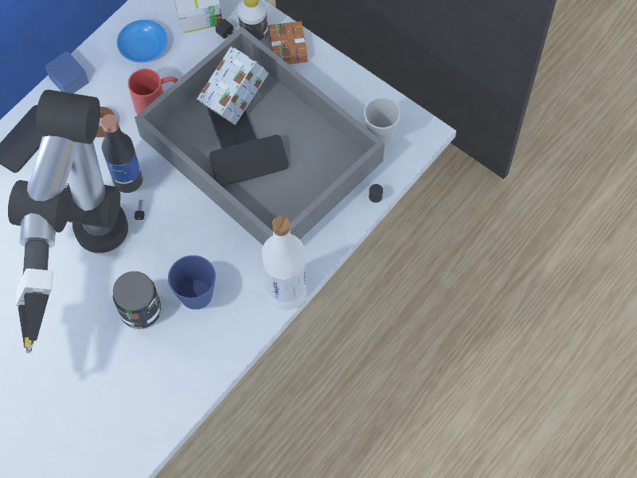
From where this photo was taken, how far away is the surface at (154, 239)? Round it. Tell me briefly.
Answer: The surface at (154, 239) is at a depth of 2.4 m.
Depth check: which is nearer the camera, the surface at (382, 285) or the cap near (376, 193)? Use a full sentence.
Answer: Between the surface at (382, 285) and the cap near (376, 193), the one more in the foreground is the cap near (376, 193).
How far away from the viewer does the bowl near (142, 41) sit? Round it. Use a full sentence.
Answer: The bowl near (142, 41) lies at roughly 2.6 m from the camera.
